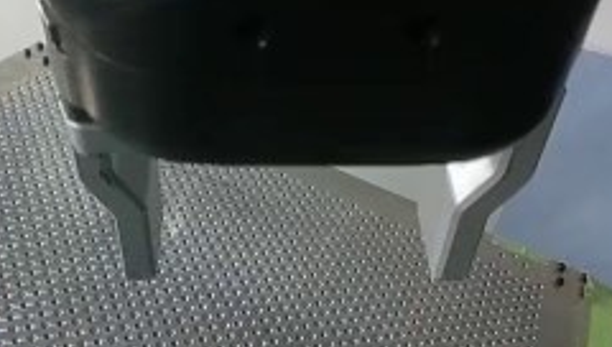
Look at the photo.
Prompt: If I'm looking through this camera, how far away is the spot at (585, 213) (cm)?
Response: 121.5

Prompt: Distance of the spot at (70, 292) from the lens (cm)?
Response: 73.5

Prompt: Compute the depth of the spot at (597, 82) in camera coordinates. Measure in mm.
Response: 1349

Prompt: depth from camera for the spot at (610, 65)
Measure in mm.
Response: 1367

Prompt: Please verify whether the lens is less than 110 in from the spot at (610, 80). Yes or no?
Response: Yes

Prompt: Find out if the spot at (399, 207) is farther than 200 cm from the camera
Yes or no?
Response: No

